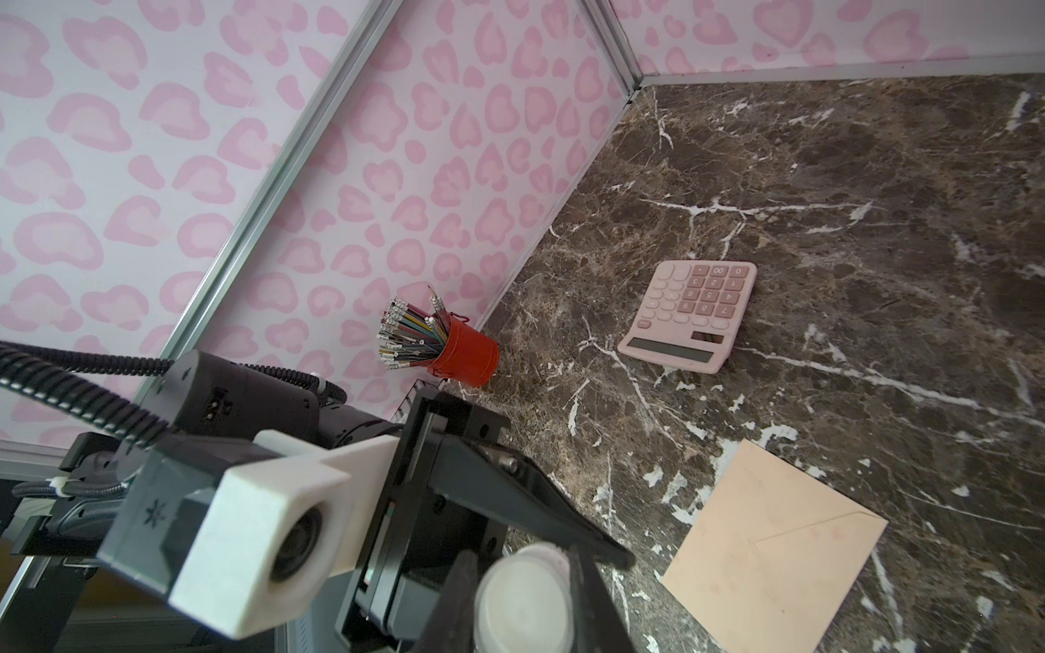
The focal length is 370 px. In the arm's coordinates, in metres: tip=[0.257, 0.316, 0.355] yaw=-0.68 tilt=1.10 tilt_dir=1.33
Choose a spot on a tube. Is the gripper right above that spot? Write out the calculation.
Tube: pixel (520, 588)
Spot straight below the gripper: (764, 527)
Error right in the image ~ 0.004 m
Error up in the image ~ -0.010 m
Image right, in the arm's axes = (cos(yaw), sin(yaw)) = (cos(-0.68), sin(-0.68)) = (0.778, -0.629)
Image up, in the arm's axes = (-sin(yaw), cos(yaw)) = (0.629, 0.778)
Move = error right * image right + error up * image up = 0.004 * (0.778, -0.629) + (-0.010) * (0.629, 0.778) = (-0.003, -0.010) m
New position = tip + move = (0.257, 0.316) + (-0.003, -0.010) = (0.254, 0.306) m
Length of the move = sqrt((-0.003)**2 + (-0.010)**2) = 0.010 m
Lined up (within 0.02 m)? 0.010 < 0.02, so yes
